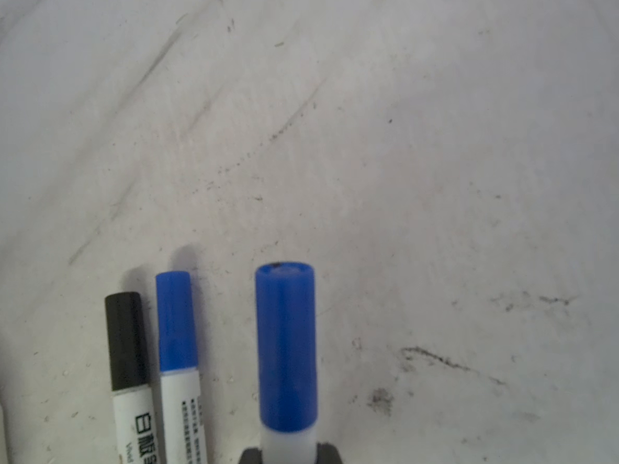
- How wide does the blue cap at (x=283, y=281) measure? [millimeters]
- 12 mm
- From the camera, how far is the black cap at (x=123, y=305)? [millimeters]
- 136 mm
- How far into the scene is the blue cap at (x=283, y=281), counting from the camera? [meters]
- 0.067 m
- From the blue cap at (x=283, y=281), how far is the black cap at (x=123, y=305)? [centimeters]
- 9.4 cm
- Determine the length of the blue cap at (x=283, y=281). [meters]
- 0.033 m
